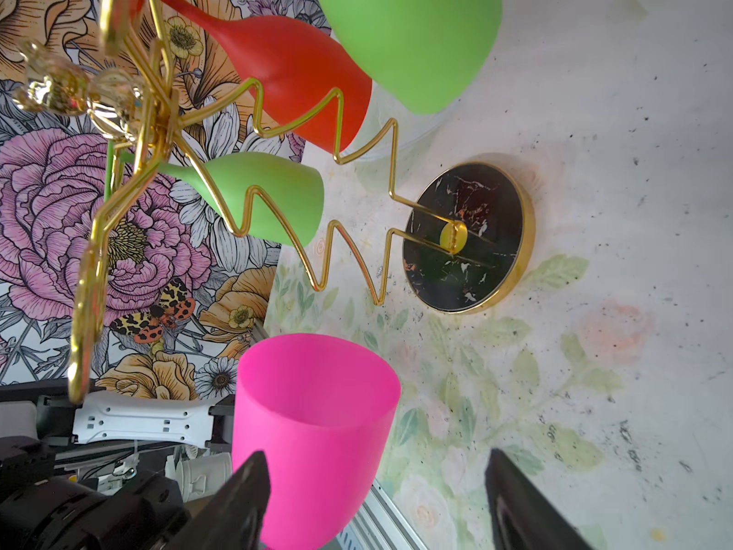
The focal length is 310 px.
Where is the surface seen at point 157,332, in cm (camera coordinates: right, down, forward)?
(-46.2, 12.1, 69.0)

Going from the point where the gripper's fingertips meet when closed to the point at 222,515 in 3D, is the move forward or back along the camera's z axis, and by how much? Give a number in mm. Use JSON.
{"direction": "back", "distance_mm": 24}

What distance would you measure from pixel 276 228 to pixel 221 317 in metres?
0.56

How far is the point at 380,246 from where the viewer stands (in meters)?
0.46

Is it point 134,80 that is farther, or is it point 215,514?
point 134,80

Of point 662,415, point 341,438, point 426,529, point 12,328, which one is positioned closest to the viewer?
point 341,438

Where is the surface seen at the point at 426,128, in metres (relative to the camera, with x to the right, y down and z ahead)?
(0.081, -0.183, 0.422)

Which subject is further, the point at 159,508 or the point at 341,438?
the point at 159,508

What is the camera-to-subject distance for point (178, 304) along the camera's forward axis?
0.70m

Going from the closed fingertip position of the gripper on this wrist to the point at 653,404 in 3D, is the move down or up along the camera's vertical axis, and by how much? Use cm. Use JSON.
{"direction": "down", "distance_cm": 3.0}

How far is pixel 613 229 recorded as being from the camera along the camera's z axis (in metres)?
0.24

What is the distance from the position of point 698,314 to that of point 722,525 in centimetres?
12.1

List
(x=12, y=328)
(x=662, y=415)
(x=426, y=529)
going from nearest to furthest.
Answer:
(x=662, y=415) < (x=426, y=529) < (x=12, y=328)

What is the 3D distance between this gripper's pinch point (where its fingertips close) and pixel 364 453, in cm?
4.1

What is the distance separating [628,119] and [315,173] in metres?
0.28

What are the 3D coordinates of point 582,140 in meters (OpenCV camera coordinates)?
(0.190, -0.110, 0.270)

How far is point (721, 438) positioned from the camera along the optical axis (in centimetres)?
18.1

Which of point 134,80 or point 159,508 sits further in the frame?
point 159,508

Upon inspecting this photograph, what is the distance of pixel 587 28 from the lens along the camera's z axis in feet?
0.92

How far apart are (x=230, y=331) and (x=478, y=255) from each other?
0.67 metres

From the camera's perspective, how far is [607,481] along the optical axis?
219 mm

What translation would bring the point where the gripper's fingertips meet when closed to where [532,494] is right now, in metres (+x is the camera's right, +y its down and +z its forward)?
(0.038, -0.006, -0.022)

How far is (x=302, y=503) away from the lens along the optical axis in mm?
124

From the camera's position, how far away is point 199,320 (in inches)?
28.77

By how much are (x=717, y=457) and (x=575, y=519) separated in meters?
0.11

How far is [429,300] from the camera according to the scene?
34.8 cm

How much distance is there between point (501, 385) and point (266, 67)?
12.86 inches
